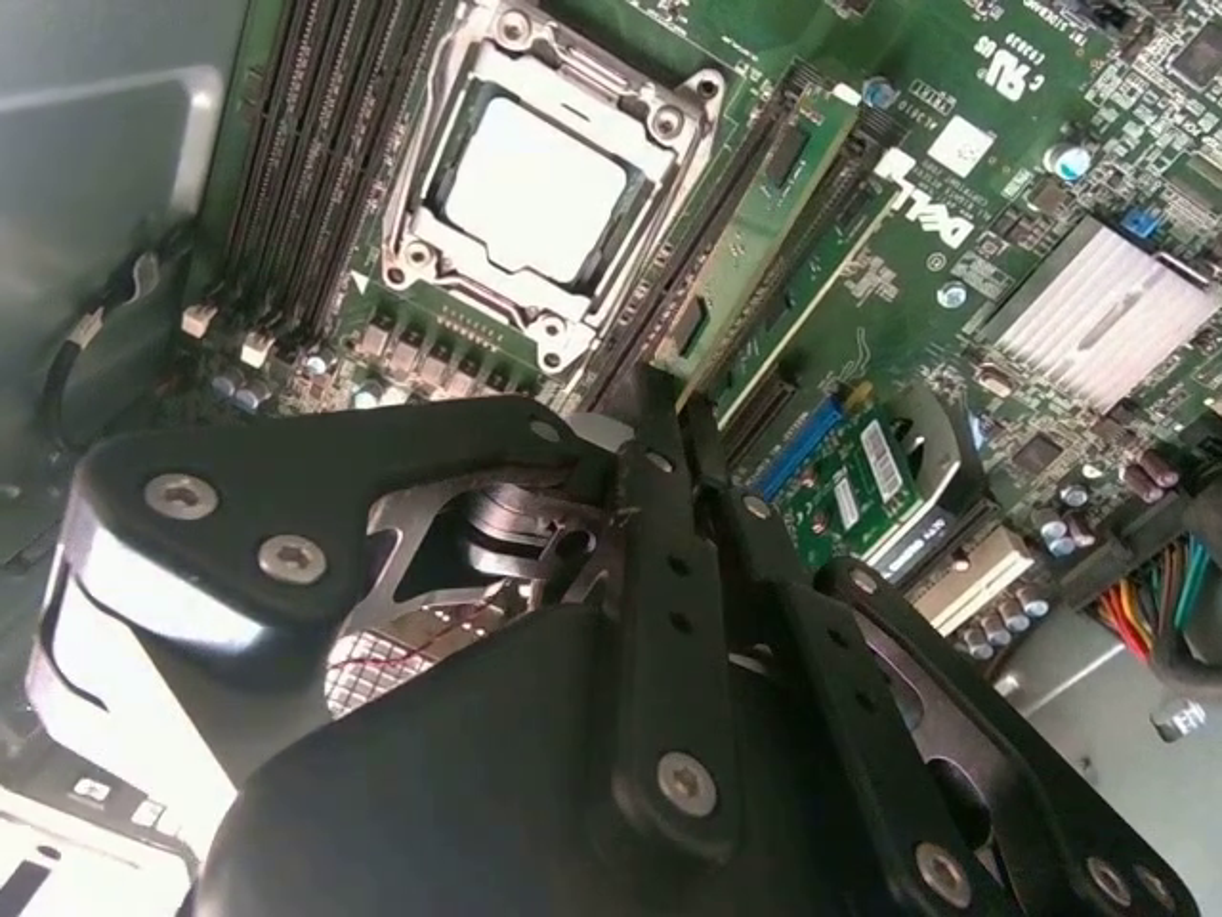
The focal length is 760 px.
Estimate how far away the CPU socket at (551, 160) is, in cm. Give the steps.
Physical size ≈ 8.3 cm
Edges: (495, 317), (594, 44)
Size in pixels = sqrt((594 - 495)^2 + (317 - 44)^2) = 290 px
Distance from the camera = focal length * physical size / size in pixels = 760 * 8.3 / 290 = 21.8 cm
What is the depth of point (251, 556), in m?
0.072
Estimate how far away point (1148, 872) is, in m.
0.085
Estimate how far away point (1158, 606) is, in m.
0.234
